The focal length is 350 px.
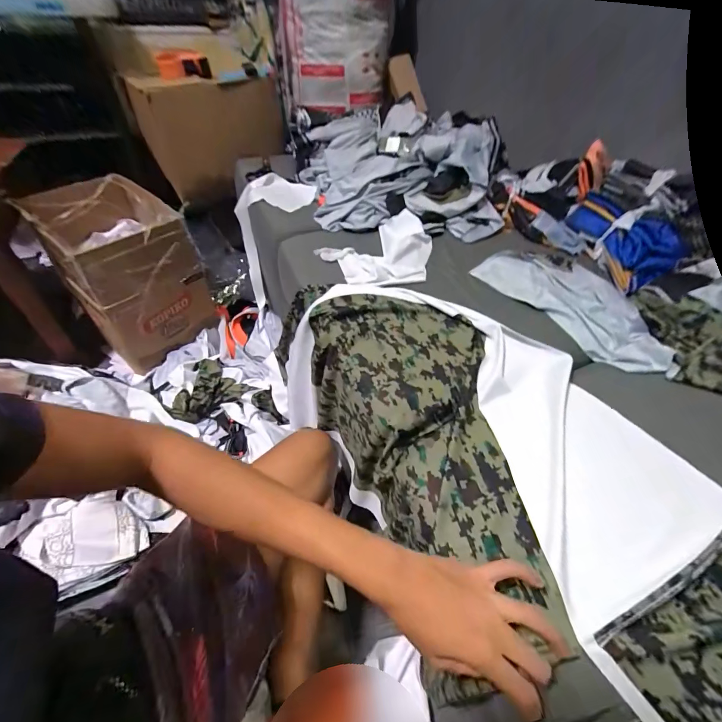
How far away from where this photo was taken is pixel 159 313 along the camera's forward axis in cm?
88.6

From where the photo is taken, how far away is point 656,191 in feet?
2.217

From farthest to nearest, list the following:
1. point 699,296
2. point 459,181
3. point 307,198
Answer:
point 307,198 > point 459,181 > point 699,296

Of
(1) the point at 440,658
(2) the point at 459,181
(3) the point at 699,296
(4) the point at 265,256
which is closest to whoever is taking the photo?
(1) the point at 440,658

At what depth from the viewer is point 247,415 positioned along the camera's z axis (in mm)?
796

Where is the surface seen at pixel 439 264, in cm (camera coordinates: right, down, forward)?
(16.1, -19.8, 71.5)

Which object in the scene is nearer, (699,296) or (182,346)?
(699,296)

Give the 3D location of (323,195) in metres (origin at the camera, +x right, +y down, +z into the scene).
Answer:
(-0.095, -0.417, 0.873)

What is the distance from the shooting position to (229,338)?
3.340ft

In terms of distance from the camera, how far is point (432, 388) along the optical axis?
0.497m

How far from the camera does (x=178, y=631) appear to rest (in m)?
0.347

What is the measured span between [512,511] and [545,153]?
130.9 cm

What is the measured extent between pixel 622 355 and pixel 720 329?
12.2 cm

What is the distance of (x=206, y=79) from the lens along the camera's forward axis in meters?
0.949

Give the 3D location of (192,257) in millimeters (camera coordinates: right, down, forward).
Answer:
(-407, -251, 838)

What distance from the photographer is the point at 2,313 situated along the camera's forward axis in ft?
2.573

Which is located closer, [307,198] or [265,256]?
[307,198]

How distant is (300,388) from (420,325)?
31.9 cm

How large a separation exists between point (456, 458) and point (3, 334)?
104.8 cm

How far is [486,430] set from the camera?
0.461 metres

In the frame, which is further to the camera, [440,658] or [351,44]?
[351,44]

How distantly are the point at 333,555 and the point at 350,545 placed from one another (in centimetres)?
1.7

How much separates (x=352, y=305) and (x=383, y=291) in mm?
73
